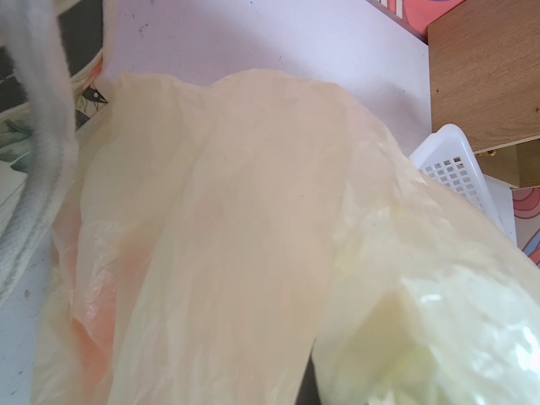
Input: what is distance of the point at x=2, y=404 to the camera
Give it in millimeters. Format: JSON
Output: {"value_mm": 243}
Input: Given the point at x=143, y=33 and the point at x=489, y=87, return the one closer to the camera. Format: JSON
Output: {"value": "point at x=143, y=33"}
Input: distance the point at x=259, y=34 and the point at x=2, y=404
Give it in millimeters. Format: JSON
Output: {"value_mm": 365}
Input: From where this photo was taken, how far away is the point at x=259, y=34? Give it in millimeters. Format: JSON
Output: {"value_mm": 362}
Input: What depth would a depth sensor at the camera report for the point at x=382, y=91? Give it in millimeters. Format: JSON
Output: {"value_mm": 456}
